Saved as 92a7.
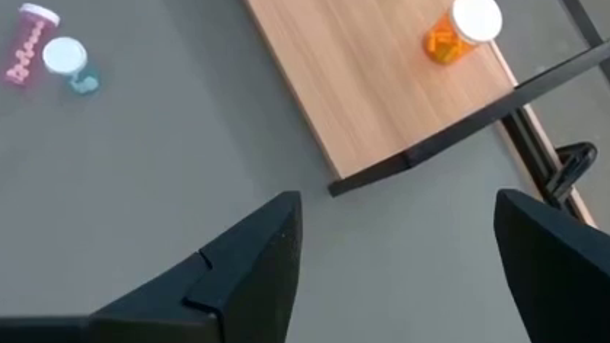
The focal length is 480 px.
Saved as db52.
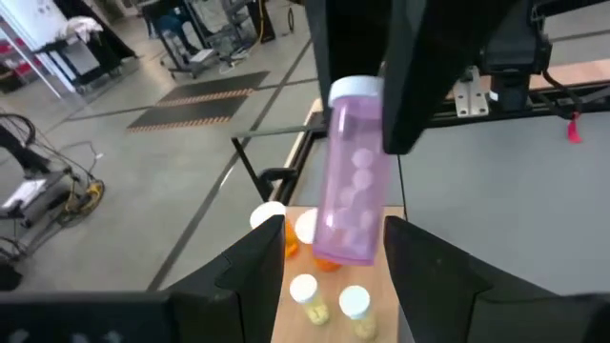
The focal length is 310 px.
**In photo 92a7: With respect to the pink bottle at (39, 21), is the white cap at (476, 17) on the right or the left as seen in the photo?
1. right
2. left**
1

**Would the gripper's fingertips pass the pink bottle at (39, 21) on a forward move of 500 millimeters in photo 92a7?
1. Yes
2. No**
1

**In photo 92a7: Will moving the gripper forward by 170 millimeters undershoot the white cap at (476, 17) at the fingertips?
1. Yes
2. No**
1

